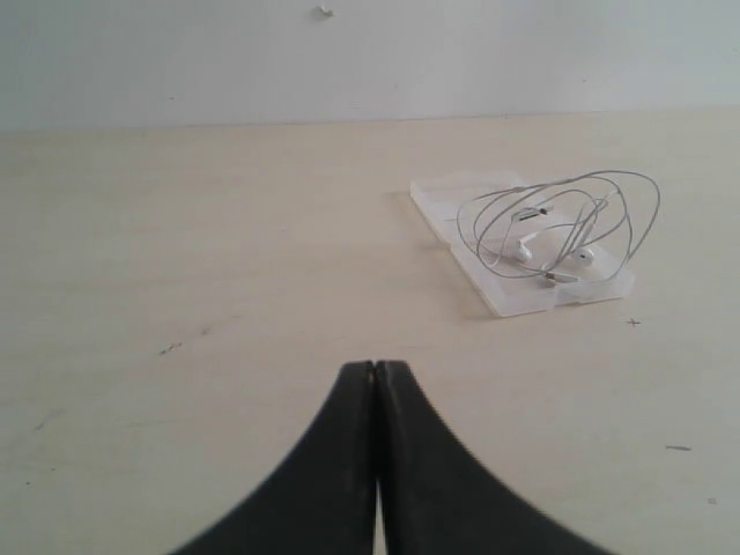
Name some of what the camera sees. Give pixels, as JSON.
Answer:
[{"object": "clear case", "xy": [509, 301]}]

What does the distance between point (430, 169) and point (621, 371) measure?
0.291 metres

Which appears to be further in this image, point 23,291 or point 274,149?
point 274,149

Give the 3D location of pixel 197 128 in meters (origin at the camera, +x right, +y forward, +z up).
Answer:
(-0.190, 0.638, 0.137)

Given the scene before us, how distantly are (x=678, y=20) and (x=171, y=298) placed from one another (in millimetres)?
680

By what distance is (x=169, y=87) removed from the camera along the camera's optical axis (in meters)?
0.608

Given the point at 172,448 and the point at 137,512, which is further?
the point at 172,448

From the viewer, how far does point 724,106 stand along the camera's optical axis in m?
0.801

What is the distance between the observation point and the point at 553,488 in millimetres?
298

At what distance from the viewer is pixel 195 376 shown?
1.129 feet

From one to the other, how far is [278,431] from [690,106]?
0.746 meters

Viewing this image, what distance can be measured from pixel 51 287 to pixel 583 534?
367 mm

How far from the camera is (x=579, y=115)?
0.743 m

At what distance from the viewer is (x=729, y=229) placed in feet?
1.724

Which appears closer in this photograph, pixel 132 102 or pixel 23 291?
pixel 23 291

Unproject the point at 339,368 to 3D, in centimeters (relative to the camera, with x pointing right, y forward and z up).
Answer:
(-1.8, 35.7, -7.3)

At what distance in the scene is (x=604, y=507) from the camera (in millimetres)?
292

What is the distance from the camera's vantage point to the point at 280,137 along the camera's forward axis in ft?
2.080
